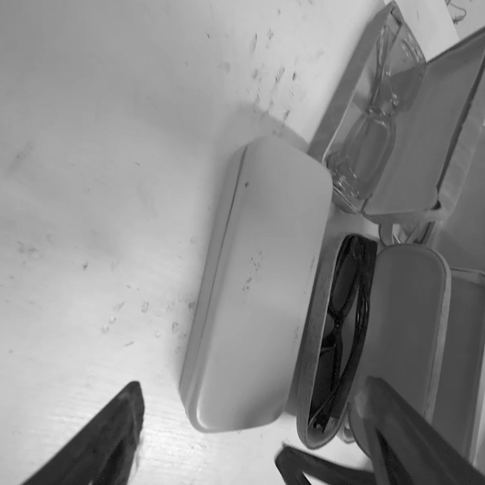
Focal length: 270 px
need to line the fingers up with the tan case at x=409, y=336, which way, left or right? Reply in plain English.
right
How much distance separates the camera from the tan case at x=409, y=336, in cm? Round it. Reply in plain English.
About 20 centimeters from the camera.
